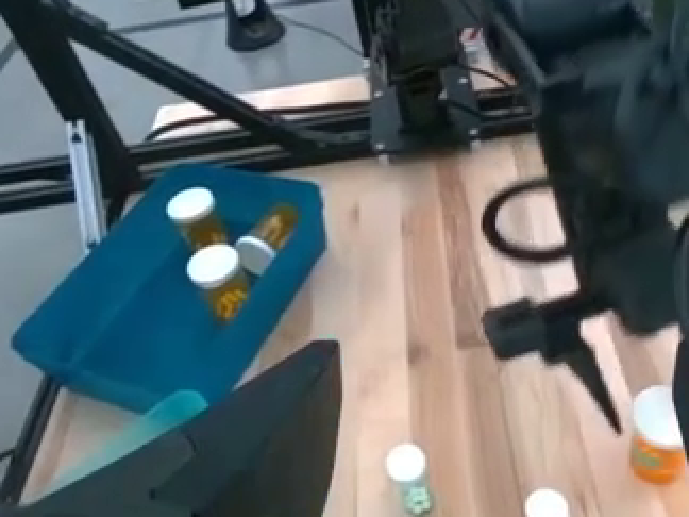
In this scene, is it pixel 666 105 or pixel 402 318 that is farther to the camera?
pixel 402 318

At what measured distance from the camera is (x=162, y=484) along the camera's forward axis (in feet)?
0.219

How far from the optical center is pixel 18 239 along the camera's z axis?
2.317m

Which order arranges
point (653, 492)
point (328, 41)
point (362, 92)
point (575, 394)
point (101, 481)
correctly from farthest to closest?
point (328, 41) > point (362, 92) > point (575, 394) > point (653, 492) > point (101, 481)

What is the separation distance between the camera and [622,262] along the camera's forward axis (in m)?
0.359

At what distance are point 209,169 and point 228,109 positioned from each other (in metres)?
0.093

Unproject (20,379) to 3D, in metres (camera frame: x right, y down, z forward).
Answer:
(-0.820, 0.309, 1.885)

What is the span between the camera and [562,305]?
1.295ft

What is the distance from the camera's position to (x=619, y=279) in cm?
36.0

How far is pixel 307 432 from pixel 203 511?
0.087 feet

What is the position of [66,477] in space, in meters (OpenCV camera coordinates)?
(-0.223, 0.178, 0.596)

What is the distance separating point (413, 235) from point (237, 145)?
0.873 ft

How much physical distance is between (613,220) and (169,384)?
43.9cm

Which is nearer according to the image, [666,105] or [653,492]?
[666,105]

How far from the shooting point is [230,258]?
0.642 metres

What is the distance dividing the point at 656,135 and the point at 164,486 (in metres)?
0.291

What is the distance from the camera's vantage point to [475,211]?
72.2 centimetres

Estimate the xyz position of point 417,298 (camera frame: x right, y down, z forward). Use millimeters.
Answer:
(71, 38, 654)

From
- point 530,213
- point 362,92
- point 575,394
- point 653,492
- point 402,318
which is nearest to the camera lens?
point 653,492

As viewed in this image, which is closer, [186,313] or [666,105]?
[666,105]

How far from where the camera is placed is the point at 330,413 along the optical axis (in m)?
0.101

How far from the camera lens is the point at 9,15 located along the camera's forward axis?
0.701 meters

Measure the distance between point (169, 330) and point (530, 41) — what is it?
0.469 meters
